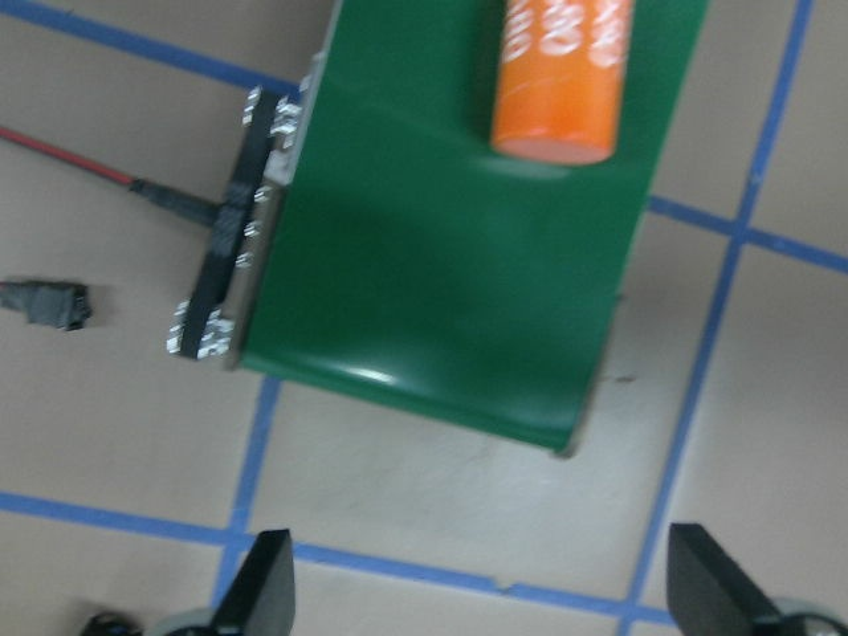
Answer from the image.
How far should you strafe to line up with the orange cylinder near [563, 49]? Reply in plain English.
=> I'd say 1.5 inches right.
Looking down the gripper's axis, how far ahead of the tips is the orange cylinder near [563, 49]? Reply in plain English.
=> 3.5 inches more.
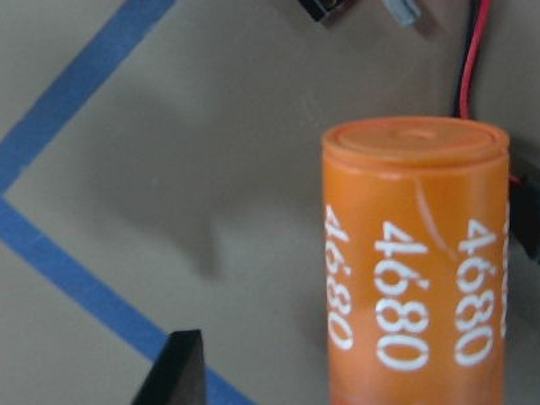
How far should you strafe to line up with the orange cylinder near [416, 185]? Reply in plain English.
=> I'd say 0.2 inches right.
